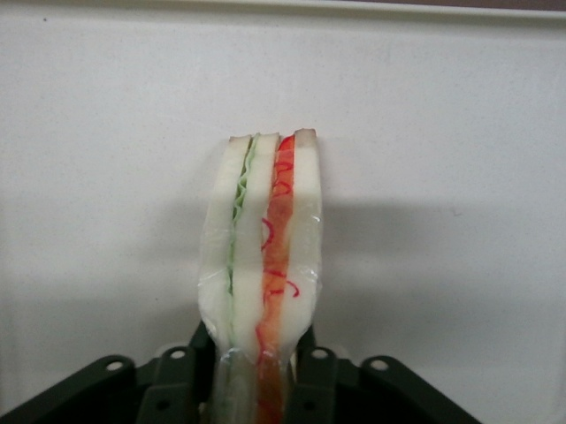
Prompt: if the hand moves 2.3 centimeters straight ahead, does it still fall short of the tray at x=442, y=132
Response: yes

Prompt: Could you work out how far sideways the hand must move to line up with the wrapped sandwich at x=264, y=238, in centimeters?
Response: 0.4 centimeters right

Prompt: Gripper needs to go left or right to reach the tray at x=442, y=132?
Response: right

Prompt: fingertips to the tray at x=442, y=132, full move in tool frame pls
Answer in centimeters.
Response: 10.1 centimeters right, 9.3 centimeters up, 4.4 centimeters forward

